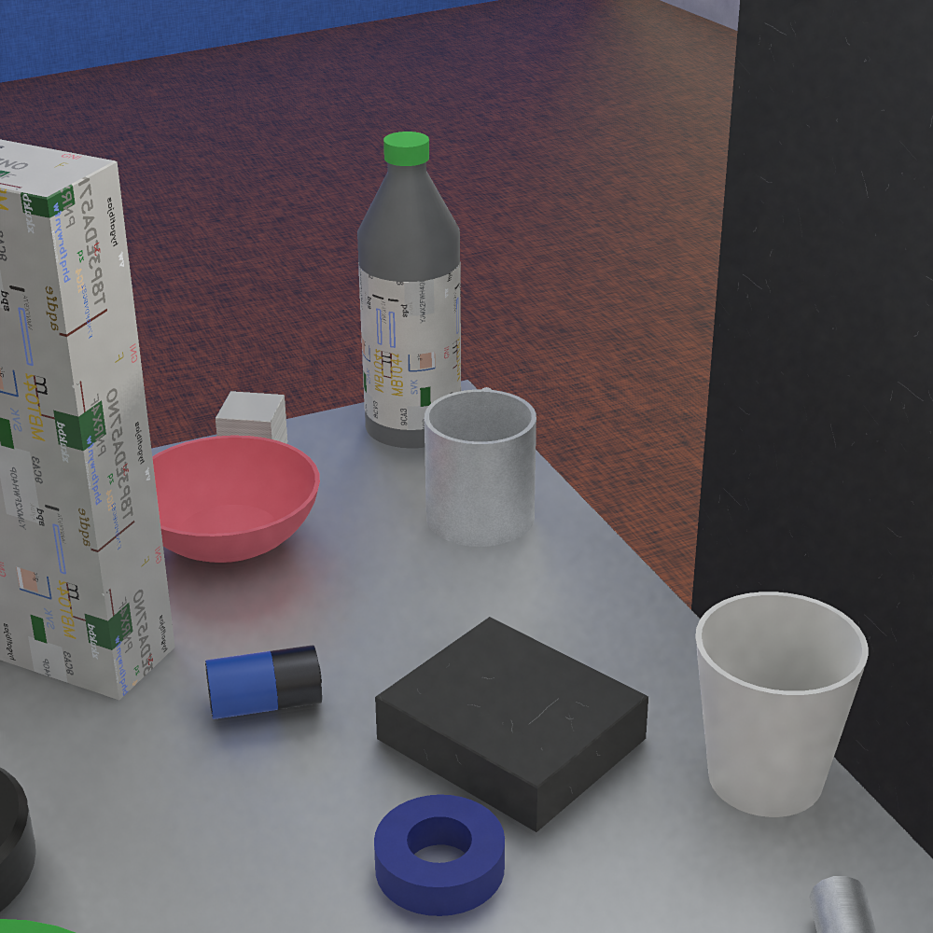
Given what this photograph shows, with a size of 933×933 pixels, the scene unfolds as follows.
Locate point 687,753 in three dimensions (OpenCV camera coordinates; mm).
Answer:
(119, 155, 893)

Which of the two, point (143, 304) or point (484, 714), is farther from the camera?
point (143, 304)

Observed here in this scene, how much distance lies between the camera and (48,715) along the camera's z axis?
92.4 cm

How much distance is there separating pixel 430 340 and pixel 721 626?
1.176ft

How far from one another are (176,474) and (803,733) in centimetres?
47.4

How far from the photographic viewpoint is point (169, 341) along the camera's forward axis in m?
2.668

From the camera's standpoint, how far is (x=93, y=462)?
0.859m

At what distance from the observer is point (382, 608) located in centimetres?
100.9

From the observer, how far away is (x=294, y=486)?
109.0cm

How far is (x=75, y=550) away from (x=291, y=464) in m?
0.231

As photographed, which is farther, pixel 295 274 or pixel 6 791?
pixel 295 274

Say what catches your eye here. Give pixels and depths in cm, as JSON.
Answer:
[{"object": "bowl", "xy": [232, 495], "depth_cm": 110.5}]

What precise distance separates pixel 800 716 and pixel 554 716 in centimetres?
13.5

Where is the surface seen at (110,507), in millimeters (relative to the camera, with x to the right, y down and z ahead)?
(-190, 22, 882)

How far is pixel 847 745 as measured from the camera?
1307 mm

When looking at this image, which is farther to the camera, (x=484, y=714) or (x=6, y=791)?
(x=484, y=714)

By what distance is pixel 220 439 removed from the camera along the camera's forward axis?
3.627 feet

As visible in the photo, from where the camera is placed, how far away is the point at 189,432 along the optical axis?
2.415 m
